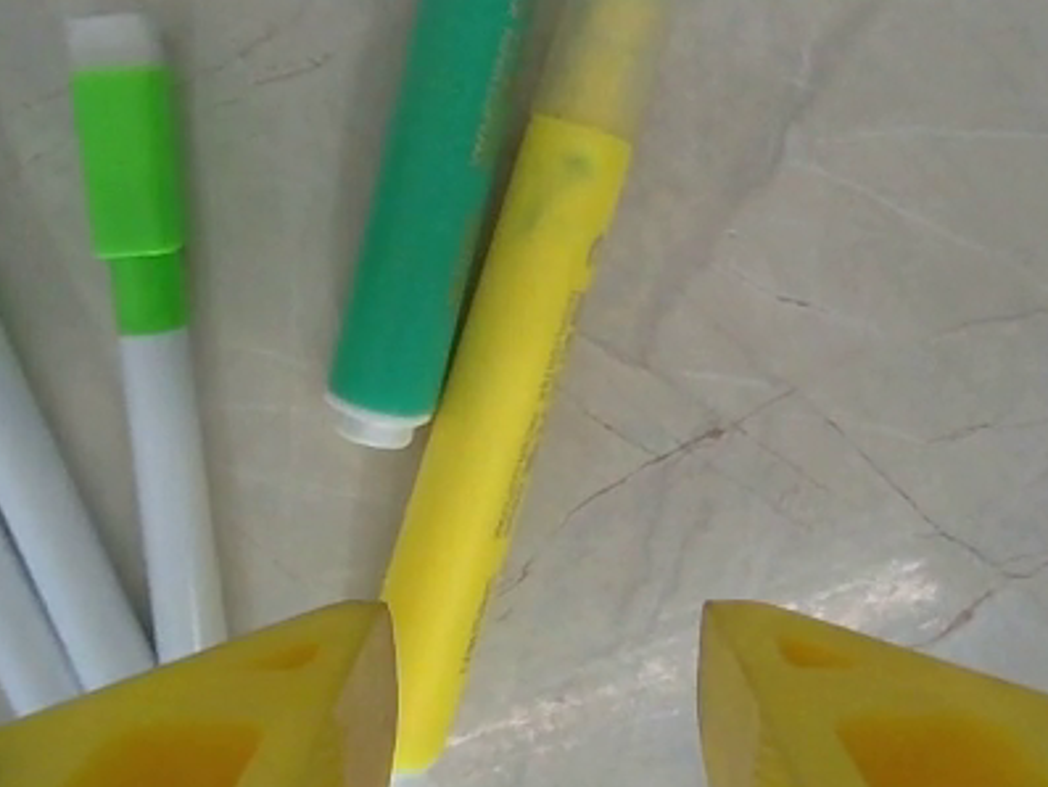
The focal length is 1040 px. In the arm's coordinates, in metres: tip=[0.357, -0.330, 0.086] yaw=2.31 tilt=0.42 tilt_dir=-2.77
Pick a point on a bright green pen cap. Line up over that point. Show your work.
Bright green pen cap: at (122, 83)
Going straight down, the gripper lands at: (487, 499)
Offset right in the image ≈ -0.046 m
Offset up in the image ≈ 0.057 m
Image right, in the arm's axes = (cos(yaw), sin(yaw)) = (cos(2.31), sin(2.31)) = (-0.674, 0.739)
Image up, in the arm's axes = (-sin(yaw), cos(yaw)) = (-0.739, -0.674)
Move = offset right × image right + offset up × image up = -0.046 × (-0.674, 0.739) + 0.057 × (-0.739, -0.674) = (-0.011, -0.072) m
Target = tip + move = (0.357, -0.330) + (-0.011, -0.072) = (0.346, -0.402) m
Length of the move = √((-0.011)² + (-0.072)²) = 0.073 m
Lined up to begin with (within 0.02 m)? 0.073 ≥ 0.02, so no
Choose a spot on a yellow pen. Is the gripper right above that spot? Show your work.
Yellow pen: at (574, 154)
Going straight down, the gripper lands at: (487, 499)
Offset right in the image ≈ 0.012 m
Offset up in the image ≈ 0.047 m
Image right, in the arm's axes = (cos(yaw), sin(yaw)) = (cos(2.31), sin(2.31)) = (-0.674, 0.739)
Image up, in the arm's axes = (-sin(yaw), cos(yaw)) = (-0.739, -0.674)
Move = offset right × image right + offset up × image up = 0.012 × (-0.674, 0.739) + 0.047 × (-0.739, -0.674) = (-0.043, -0.023) m
Target = tip + move = (0.357, -0.330) + (-0.043, -0.023) = (0.314, -0.353) m
Length of the move = √((-0.043)² + (-0.023)²) = 0.049 m
Lined up (within 0.02 m)? 0.049 ≥ 0.02, so no
